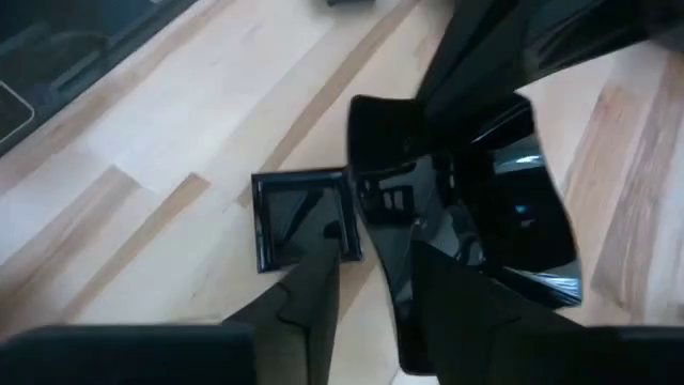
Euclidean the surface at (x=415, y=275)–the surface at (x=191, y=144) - 19 centimetres.
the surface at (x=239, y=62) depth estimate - 27 centimetres.
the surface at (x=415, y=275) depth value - 10 centimetres.
